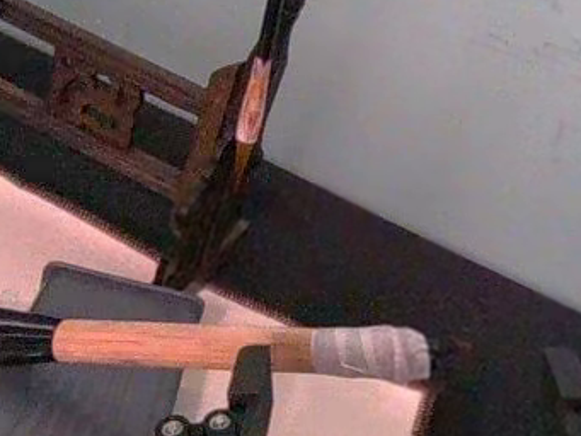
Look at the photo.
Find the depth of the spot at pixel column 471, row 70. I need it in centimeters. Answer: 41.4
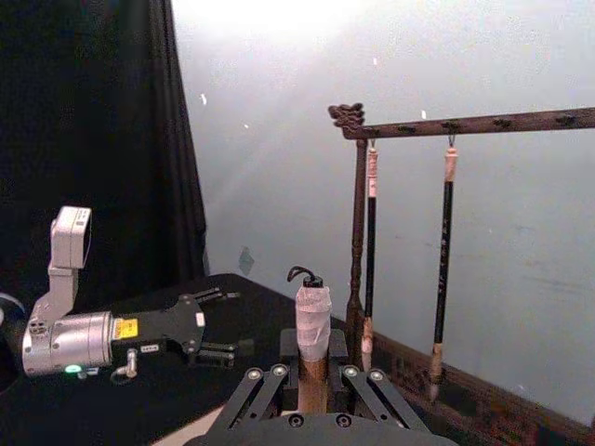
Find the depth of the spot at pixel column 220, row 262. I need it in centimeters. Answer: 103.0
